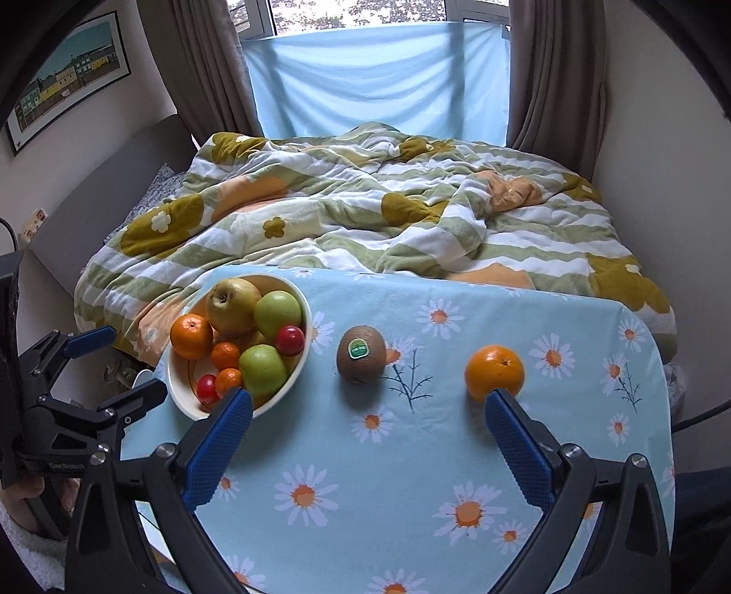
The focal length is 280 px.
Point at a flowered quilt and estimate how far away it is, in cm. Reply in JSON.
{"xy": [369, 198], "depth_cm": 70.4}
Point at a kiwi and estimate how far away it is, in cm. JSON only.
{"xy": [361, 349], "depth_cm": 26.4}
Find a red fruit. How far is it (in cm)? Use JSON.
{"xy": [290, 339], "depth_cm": 26.2}
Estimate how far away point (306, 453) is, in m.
0.24
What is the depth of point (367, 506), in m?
0.21
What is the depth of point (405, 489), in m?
0.21
